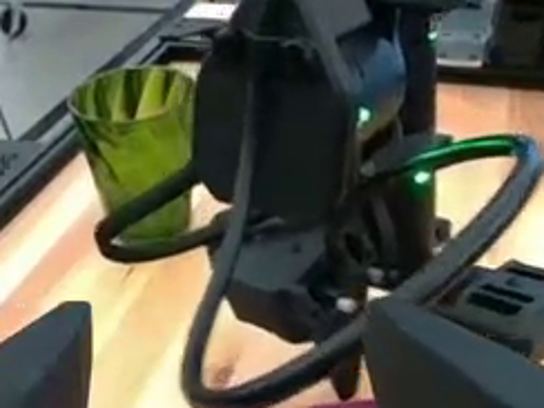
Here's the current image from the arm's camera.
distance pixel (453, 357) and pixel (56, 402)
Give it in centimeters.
4.6
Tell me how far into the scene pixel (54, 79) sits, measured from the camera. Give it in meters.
2.674
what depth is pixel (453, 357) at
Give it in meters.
0.087
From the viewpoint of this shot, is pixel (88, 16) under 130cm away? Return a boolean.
false
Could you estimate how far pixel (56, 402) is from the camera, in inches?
3.2
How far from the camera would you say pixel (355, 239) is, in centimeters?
29.1
